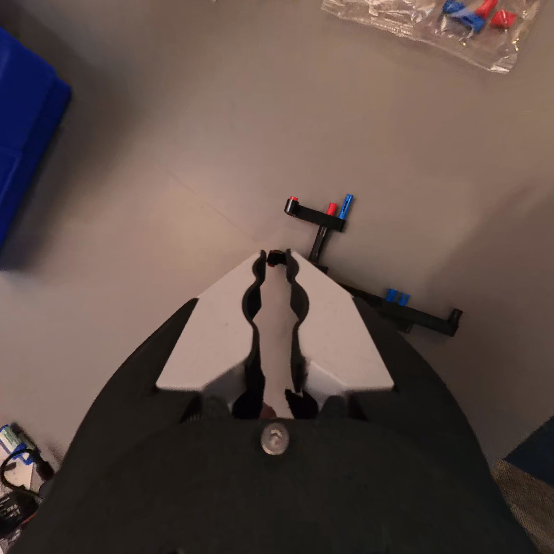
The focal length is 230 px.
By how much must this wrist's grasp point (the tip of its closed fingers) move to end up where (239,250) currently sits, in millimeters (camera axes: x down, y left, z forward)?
(-4, 28, 22)

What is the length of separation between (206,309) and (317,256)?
3.64 inches

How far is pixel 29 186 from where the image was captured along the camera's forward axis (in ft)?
0.657

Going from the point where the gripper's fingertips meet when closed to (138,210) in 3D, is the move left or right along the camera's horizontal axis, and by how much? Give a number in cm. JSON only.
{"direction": "left", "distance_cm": 11.0}

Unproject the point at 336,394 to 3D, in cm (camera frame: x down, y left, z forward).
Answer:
(3.2, -1.6, 6.3)

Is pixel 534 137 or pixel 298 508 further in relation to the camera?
pixel 534 137

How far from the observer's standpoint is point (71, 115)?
185 millimetres

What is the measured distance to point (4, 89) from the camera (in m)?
0.140

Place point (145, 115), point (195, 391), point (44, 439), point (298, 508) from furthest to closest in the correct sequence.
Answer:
point (44, 439), point (145, 115), point (195, 391), point (298, 508)

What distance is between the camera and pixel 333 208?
0.151 metres

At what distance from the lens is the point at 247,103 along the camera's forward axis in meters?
0.159

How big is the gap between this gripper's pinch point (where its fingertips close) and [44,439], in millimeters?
318

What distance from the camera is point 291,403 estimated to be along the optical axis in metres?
0.181

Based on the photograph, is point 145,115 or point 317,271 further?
point 145,115

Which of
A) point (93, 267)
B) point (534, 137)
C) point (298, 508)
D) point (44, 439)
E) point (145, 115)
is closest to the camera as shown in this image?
point (298, 508)

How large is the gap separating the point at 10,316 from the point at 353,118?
347mm

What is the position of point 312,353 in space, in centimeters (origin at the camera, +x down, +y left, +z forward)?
(2.4, -1.1, 7.2)

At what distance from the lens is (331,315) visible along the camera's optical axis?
86mm

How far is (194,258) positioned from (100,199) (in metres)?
0.094

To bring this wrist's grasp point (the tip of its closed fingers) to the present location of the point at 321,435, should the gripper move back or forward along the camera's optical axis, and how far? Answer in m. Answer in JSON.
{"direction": "back", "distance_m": 0.102}

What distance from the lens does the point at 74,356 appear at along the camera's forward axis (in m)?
0.217

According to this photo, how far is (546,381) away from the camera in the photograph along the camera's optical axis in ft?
0.476

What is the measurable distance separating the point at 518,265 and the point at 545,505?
1.286 m

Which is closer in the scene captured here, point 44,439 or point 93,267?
point 93,267

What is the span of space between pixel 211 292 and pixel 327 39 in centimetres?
17.2

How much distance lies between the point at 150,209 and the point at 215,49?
119mm

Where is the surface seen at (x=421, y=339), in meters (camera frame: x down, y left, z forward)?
(0.042, -0.097, 0.157)
